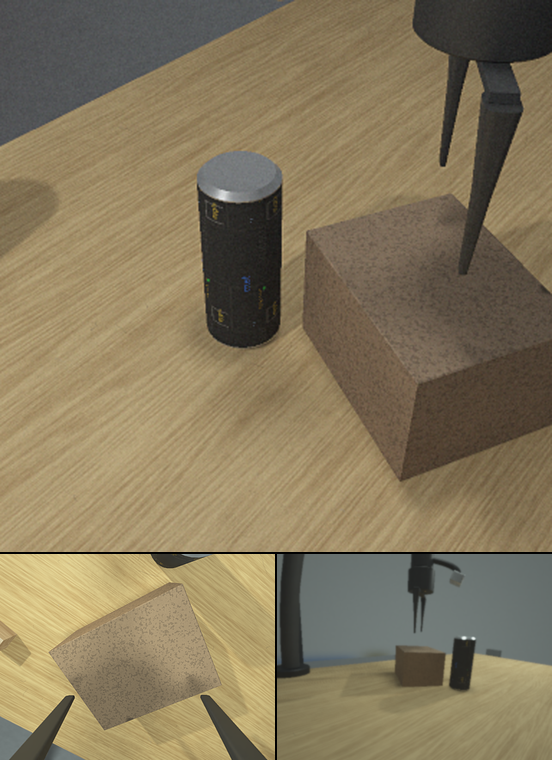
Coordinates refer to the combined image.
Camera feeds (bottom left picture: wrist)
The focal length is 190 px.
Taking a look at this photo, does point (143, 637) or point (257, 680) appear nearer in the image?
point (143, 637)

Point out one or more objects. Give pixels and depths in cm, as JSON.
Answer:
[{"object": "box", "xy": [139, 658], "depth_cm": 18.8}]

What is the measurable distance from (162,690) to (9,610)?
0.234m

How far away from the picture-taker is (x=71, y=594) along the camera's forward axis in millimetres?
253

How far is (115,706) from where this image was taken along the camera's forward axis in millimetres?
210

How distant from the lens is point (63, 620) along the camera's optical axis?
26.7 cm

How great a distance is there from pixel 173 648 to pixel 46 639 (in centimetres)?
19.2

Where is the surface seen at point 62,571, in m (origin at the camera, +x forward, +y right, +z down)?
(0.243, -0.096, -0.109)

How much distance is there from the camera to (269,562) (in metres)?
0.234

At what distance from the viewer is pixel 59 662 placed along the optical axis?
192 mm

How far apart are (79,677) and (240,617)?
0.221 meters

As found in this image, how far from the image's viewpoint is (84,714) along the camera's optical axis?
0.327 m

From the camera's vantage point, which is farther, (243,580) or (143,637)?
(243,580)

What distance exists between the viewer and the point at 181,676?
7.65 inches

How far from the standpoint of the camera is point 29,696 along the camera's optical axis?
0.316 m

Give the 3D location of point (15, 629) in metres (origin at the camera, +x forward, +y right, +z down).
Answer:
(0.273, -0.175, -0.040)

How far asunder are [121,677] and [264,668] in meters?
0.226

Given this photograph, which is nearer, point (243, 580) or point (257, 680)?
point (243, 580)
